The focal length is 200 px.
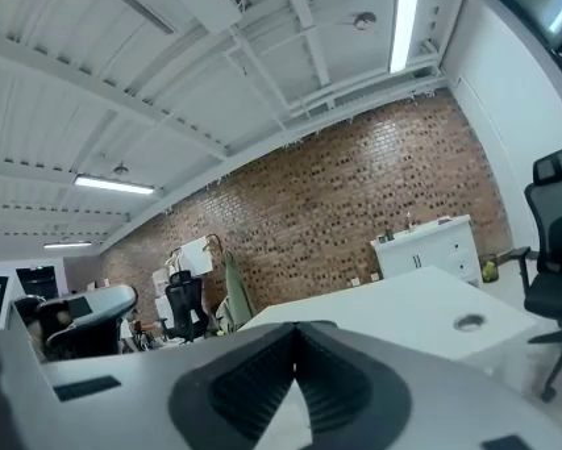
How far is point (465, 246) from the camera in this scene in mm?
1469

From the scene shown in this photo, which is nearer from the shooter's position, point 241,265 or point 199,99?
point 199,99

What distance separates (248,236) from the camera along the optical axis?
2879 millimetres

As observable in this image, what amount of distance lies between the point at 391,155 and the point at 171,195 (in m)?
3.674

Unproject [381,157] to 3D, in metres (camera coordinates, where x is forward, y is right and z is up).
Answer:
(2.226, 1.229, 0.844)

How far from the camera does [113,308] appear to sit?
0.529ft

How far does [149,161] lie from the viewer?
2730mm

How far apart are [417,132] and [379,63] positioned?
101.1cm

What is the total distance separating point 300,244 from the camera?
2.582m

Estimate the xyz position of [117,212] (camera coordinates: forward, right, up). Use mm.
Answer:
(3912, -3758, 288)

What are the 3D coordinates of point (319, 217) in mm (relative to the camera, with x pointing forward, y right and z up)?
(2500, 484, 92)

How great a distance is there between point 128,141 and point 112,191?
148.7 cm

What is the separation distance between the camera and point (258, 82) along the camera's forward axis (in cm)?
196.0

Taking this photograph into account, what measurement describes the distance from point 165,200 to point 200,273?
1855 mm

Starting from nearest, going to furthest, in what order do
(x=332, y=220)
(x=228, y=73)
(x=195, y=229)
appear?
(x=228, y=73)
(x=332, y=220)
(x=195, y=229)

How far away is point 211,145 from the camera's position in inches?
107.60

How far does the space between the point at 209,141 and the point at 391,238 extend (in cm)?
274.8

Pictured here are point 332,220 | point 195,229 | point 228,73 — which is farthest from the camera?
point 195,229

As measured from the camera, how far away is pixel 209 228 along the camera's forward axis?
3.150 m

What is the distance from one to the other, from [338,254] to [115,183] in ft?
10.175

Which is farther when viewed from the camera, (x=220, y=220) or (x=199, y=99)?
(x=220, y=220)

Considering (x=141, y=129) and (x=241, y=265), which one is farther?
(x=241, y=265)

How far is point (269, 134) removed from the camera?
285.7 cm
